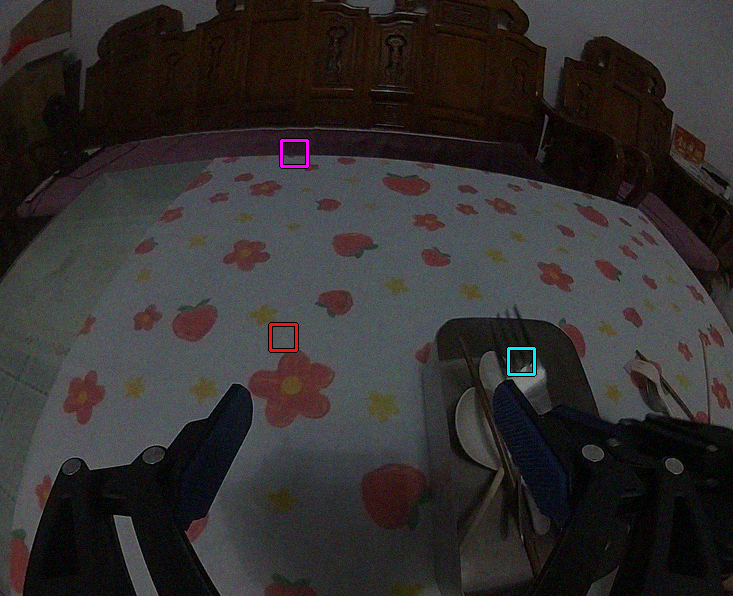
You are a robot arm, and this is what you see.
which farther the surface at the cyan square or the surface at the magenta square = surface at the magenta square
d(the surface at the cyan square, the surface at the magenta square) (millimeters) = 853
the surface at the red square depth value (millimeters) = 287
